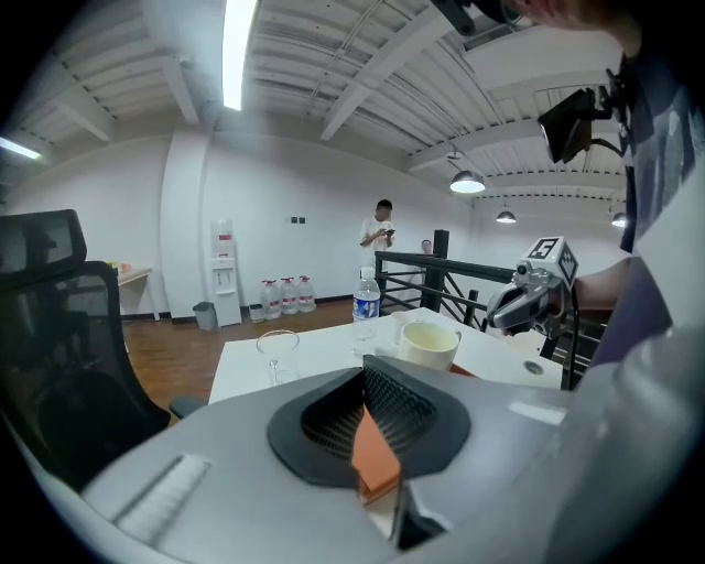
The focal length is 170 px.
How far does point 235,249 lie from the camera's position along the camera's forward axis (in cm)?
196.1

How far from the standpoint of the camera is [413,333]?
0.269 m

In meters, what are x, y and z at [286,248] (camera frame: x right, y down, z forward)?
(-1.023, -0.457, 2.310)

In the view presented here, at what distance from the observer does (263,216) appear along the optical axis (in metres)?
2.071

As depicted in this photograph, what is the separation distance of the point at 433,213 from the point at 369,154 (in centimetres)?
190.5

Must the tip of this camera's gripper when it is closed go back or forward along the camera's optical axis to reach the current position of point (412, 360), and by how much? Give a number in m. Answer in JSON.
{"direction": "forward", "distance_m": 0.097}

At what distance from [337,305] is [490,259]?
4.345 m

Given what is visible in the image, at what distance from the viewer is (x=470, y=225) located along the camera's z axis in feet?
13.987

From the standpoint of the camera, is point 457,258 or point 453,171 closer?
point 453,171

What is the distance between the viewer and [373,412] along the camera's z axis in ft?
0.279

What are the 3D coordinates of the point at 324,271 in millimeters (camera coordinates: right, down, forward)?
(-522, -129, 2639)

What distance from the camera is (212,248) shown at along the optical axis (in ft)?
5.141

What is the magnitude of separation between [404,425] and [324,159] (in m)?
2.999

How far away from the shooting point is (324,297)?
2717mm

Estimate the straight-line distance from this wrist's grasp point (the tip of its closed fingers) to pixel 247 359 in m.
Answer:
0.399

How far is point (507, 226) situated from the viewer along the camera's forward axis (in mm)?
3456

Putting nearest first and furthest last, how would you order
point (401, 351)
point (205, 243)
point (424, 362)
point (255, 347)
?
point (424, 362)
point (401, 351)
point (255, 347)
point (205, 243)

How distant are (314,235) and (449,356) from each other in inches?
99.44

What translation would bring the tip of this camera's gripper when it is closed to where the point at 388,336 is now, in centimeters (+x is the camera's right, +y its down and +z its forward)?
(9.3, 13.1, 40.7)

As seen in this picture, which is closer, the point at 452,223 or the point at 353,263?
the point at 353,263

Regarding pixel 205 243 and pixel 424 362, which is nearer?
pixel 424 362

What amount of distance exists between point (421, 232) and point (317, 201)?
87.26 inches

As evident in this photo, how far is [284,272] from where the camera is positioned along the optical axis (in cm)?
236.0

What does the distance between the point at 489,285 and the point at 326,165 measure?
443.8 cm

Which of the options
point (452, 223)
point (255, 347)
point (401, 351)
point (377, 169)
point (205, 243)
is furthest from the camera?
point (452, 223)

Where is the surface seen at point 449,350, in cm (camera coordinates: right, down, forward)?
(12.2, 9.4, 19.2)

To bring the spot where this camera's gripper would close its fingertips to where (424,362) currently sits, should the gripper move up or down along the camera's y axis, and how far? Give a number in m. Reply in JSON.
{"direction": "down", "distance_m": 0.056}
